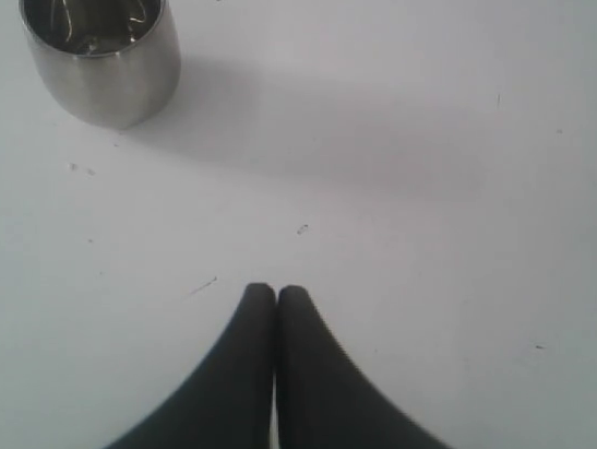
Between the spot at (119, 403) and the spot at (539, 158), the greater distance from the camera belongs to the spot at (539, 158).
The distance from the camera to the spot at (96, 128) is 12 inches.
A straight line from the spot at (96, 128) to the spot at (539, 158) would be 11 inches long.
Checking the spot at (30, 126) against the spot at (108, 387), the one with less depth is the spot at (108, 387).
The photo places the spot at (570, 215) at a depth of 13 inches.
